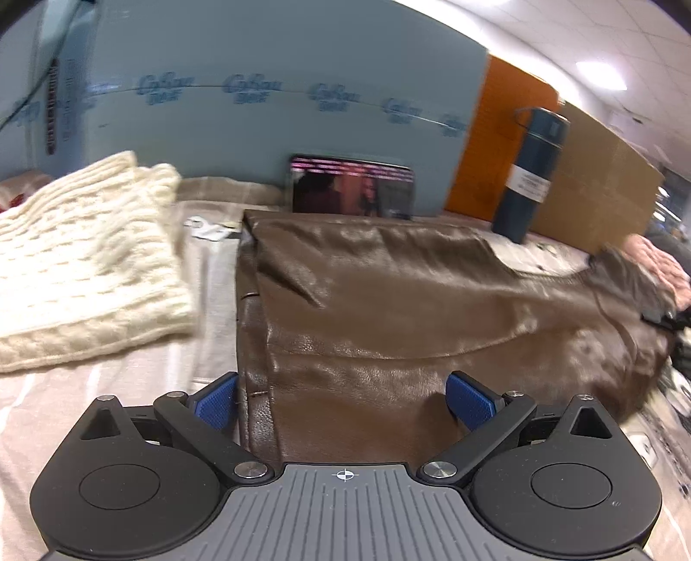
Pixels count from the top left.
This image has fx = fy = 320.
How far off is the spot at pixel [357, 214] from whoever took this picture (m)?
0.346 m, roughly.
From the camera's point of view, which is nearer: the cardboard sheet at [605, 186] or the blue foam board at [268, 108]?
The blue foam board is nearer.
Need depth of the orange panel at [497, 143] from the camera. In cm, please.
Approximately 43.2 cm.
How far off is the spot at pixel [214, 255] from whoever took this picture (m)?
Looks like 0.222 m.
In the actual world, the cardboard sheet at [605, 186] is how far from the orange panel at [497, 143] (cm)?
Somewhere around 29.7 cm.
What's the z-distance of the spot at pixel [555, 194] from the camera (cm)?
I'd say 49.9 cm.
